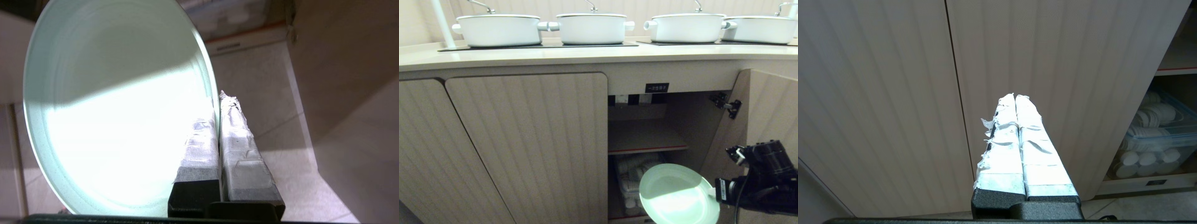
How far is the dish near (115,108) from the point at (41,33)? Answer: About 3.5 inches.
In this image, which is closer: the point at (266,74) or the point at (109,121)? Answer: I'd say the point at (109,121).
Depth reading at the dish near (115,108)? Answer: The depth is 7.5 inches.
